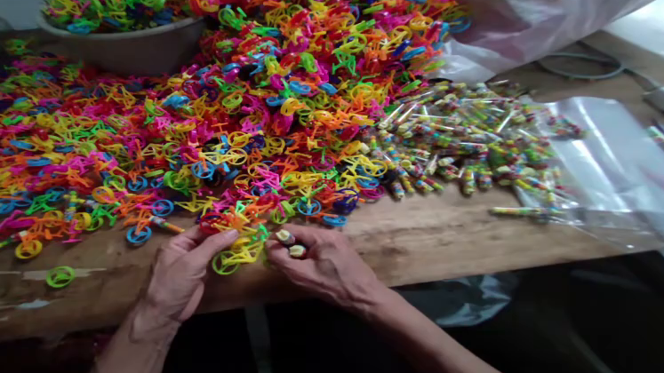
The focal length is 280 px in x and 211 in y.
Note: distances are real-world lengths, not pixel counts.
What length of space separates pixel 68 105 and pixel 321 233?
50.3 centimetres

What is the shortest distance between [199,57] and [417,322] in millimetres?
614

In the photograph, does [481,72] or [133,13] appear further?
[481,72]

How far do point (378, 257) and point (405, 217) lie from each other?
0.270 feet

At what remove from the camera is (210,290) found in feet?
1.019

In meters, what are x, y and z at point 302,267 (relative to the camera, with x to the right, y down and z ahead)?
(-0.030, 0.095, 0.260)

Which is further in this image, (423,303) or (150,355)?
(423,303)

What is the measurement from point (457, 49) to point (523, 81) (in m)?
0.221

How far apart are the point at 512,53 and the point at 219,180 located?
49.9 cm

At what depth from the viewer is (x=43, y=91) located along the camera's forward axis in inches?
15.21

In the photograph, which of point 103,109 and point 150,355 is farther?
point 103,109

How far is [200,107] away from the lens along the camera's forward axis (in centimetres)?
36.7

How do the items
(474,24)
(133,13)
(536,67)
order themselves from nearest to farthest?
(133,13), (474,24), (536,67)

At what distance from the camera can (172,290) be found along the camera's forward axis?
211 mm

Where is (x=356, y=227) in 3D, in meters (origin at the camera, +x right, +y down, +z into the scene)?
(0.025, 0.070, 0.396)

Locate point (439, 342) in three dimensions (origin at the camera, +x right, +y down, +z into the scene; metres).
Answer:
(0.074, 0.157, 0.256)

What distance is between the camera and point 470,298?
686 millimetres

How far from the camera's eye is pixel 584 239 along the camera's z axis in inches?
17.64

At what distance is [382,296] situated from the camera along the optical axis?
0.267 meters

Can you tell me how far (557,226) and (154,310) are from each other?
0.483m

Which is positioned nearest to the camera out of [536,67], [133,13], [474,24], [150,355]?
[150,355]

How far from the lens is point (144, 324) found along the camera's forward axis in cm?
19.9

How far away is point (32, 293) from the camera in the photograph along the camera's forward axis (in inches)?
10.41
